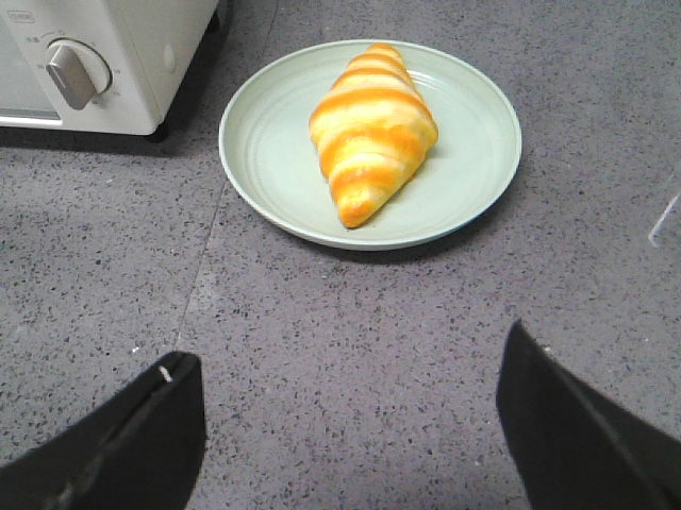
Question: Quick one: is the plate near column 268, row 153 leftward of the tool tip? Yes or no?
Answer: Yes

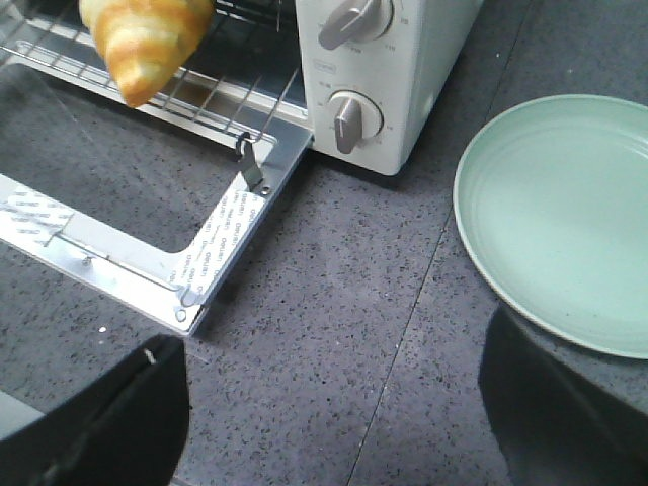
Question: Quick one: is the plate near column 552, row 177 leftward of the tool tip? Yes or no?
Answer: No

